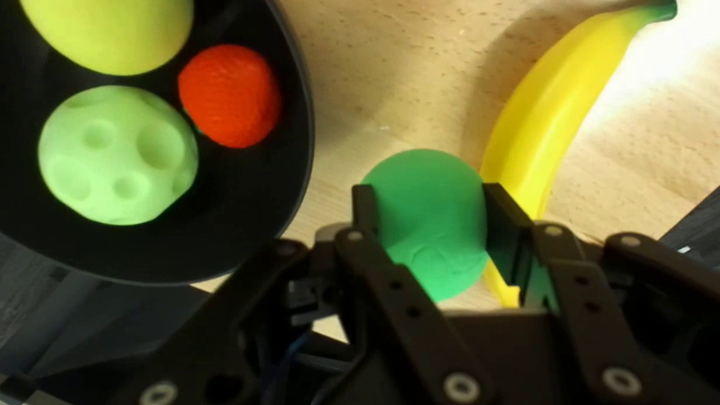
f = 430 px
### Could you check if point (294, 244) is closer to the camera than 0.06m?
nope

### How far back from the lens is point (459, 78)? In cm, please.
about 21.7cm

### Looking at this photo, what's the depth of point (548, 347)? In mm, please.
about 83mm

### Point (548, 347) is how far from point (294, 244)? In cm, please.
about 6.8cm

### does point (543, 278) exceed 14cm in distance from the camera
nope

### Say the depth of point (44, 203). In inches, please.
about 9.0in

